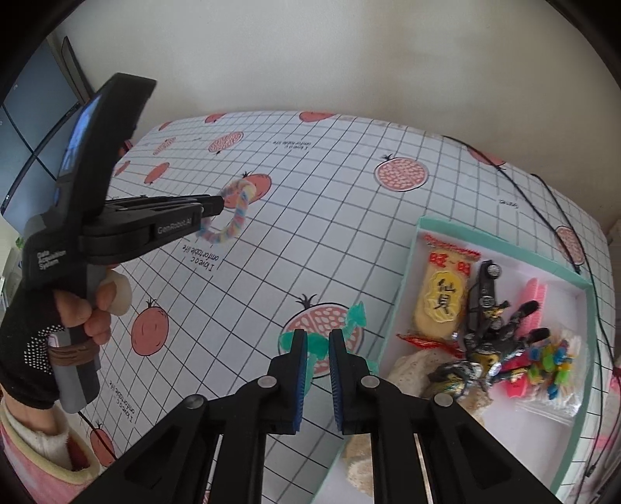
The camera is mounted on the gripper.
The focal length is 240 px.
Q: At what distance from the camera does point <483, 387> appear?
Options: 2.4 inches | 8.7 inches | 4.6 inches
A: 4.6 inches
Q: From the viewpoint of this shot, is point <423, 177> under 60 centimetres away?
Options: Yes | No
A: Yes
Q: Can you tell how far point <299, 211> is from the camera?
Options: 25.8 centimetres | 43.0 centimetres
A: 25.8 centimetres
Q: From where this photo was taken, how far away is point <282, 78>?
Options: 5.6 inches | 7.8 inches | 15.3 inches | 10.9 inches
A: 15.3 inches
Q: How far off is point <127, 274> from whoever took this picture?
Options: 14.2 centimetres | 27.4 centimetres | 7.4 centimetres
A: 27.4 centimetres
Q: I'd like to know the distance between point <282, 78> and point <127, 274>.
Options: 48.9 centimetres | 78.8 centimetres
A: 48.9 centimetres
